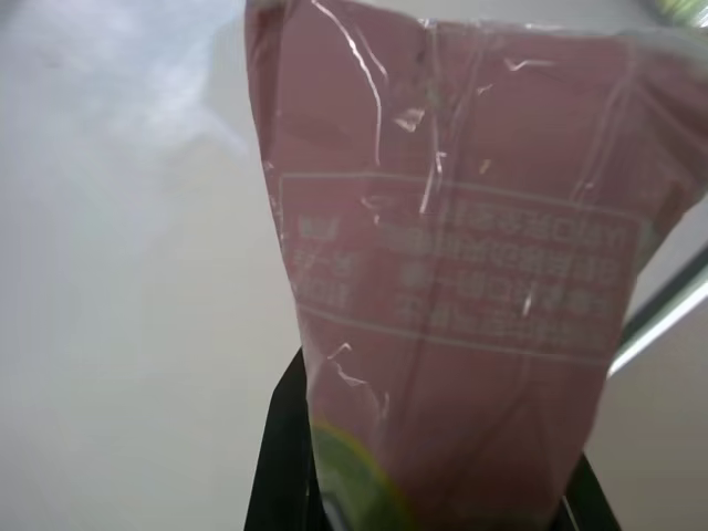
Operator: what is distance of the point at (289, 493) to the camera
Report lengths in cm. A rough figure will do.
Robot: 6 centimeters
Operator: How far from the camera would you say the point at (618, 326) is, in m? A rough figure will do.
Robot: 0.06 meters
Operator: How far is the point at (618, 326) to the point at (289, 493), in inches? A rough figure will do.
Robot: 2 inches
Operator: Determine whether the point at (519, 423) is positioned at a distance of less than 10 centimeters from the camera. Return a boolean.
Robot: true
